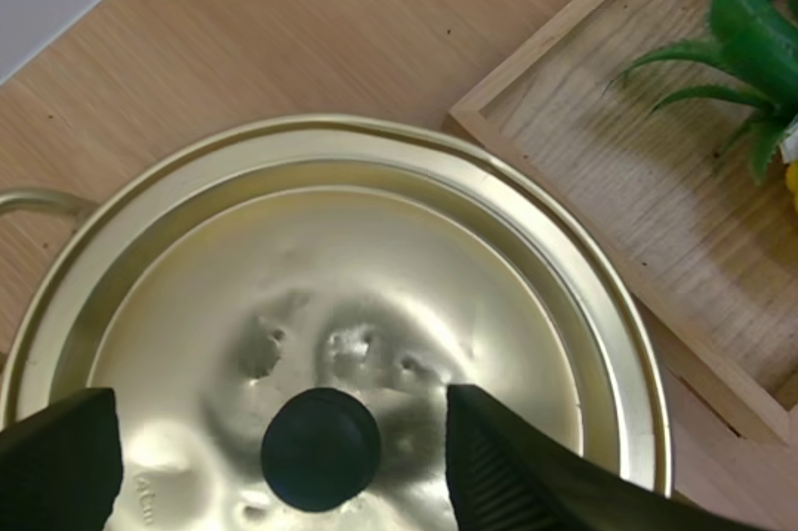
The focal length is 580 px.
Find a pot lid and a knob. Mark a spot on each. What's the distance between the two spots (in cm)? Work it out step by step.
Pot lid: pixel (348, 329), depth: about 14.9 cm
Knob: pixel (320, 447), depth: about 12.1 cm
Difference in the image plane: about 2.2 cm
Depth difference = 14.9 - 12.1 = 2.8 cm
Distance = sqrt(difference in the image plane^2 + depth difference^2) = sqrt(2.2^2 + 2.8^2) = 3.6 cm
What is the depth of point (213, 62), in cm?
24.4
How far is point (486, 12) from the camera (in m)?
0.241
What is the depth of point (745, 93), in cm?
19.2
